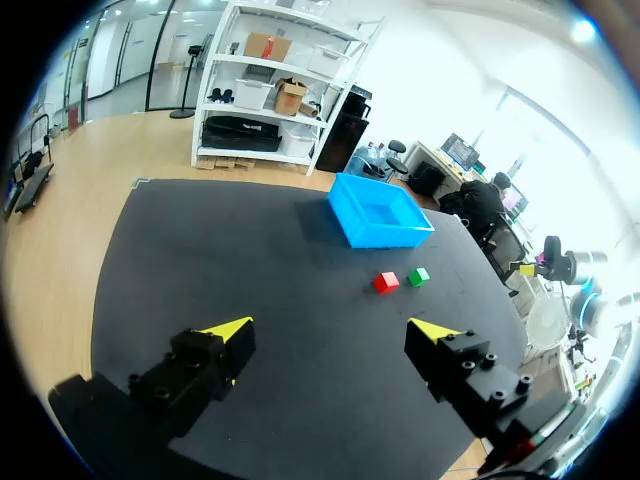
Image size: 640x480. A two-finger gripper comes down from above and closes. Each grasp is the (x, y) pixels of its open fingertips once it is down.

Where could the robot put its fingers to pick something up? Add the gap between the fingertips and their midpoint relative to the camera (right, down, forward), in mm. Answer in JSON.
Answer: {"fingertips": [[412, 269], [422, 290]], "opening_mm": 54, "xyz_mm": [190, 75, 424]}

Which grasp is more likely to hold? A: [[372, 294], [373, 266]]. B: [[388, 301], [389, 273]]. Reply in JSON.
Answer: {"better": "B", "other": "slips"}

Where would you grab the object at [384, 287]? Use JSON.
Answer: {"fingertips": [[374, 272], [395, 296]]}

